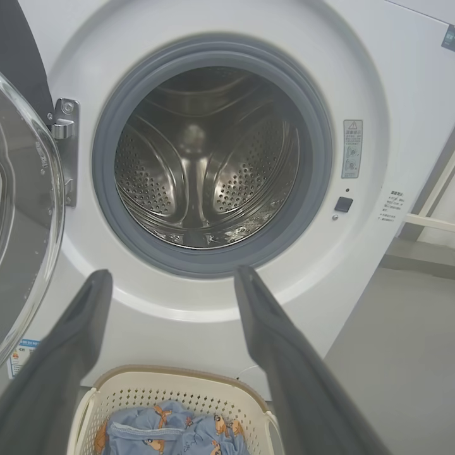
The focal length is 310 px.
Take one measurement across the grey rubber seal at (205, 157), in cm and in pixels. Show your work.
True size ≈ 30.8 cm
Edge pixels: (96, 192), (327, 120)
Size in the image = √((327 - 96)² + (192 - 120)²) = 242 px
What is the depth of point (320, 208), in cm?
44.8
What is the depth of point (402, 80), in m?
0.35
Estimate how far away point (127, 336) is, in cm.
51.6
